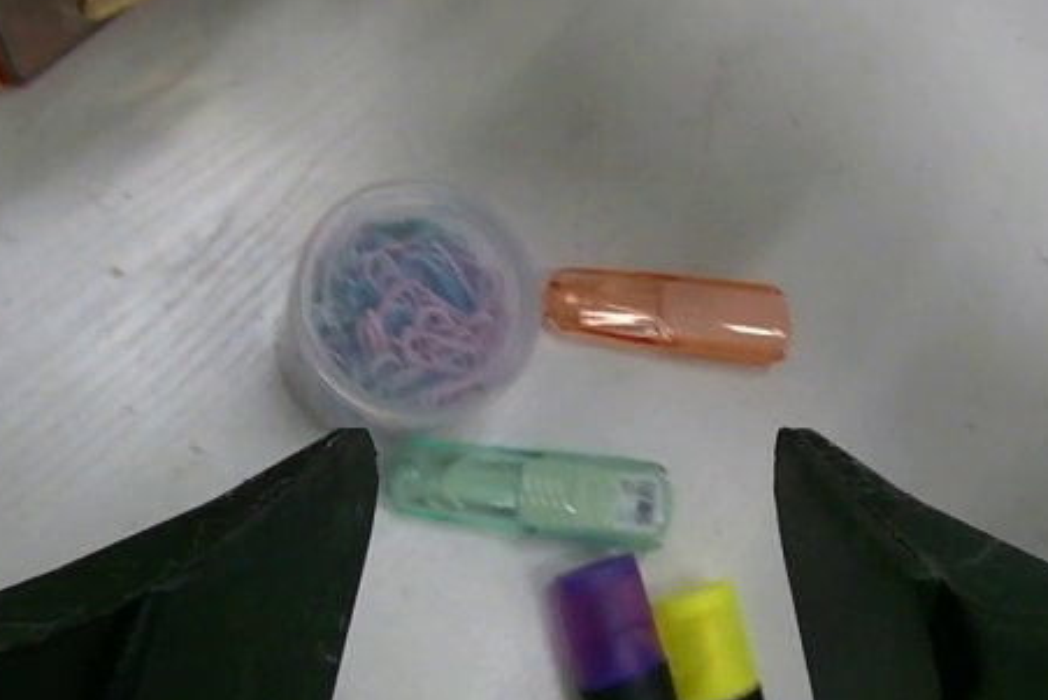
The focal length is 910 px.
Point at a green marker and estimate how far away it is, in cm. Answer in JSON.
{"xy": [563, 496], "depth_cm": 26.1}
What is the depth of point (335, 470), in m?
0.13
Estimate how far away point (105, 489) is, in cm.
22.6
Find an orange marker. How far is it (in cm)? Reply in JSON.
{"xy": [698, 317], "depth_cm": 29.1}
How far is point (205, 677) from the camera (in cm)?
8.9
